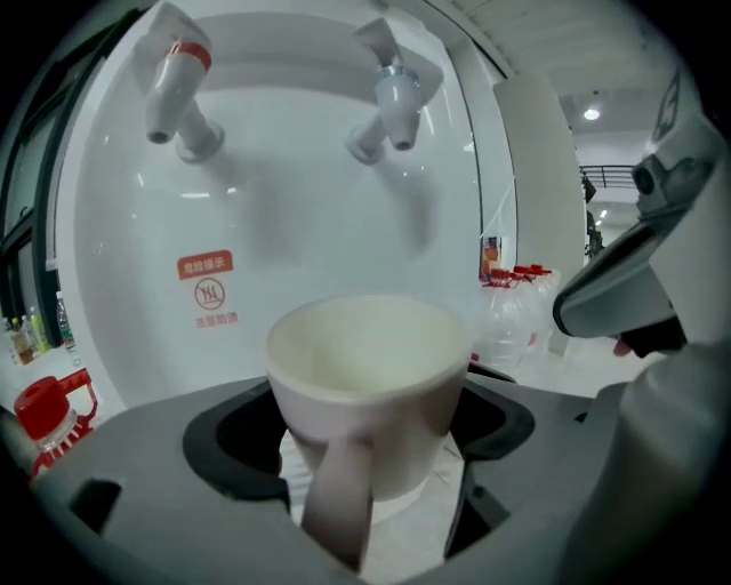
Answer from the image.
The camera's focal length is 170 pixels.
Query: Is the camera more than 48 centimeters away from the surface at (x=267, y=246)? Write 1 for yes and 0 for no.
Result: 0
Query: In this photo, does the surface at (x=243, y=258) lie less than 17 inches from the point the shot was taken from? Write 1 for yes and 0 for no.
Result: 1
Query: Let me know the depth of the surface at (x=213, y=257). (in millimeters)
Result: The surface at (x=213, y=257) sits about 261 millimeters away.
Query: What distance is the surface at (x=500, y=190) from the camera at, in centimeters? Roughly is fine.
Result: 84 centimeters from the camera.
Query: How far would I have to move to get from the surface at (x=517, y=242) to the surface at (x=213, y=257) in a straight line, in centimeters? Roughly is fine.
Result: Around 137 centimeters.
